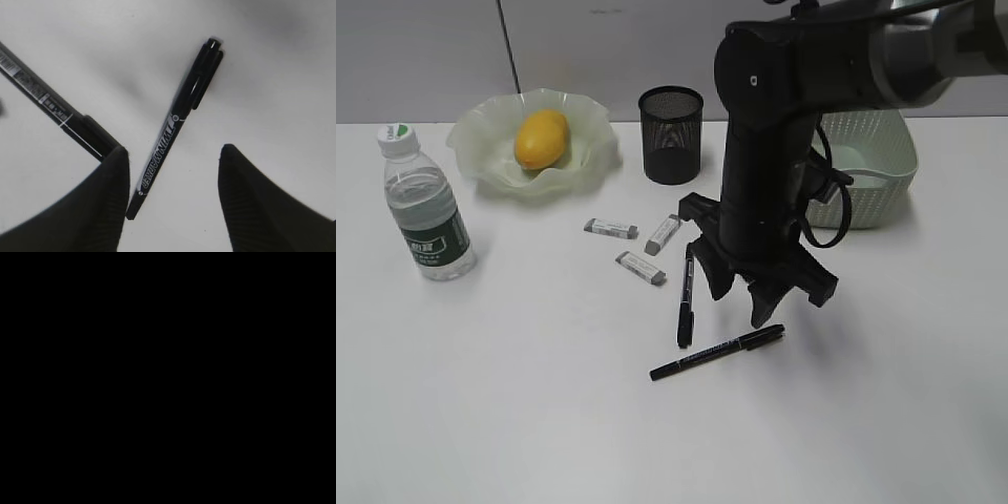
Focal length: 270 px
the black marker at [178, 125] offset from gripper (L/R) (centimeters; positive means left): -0.2
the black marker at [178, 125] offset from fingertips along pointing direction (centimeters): 4.5
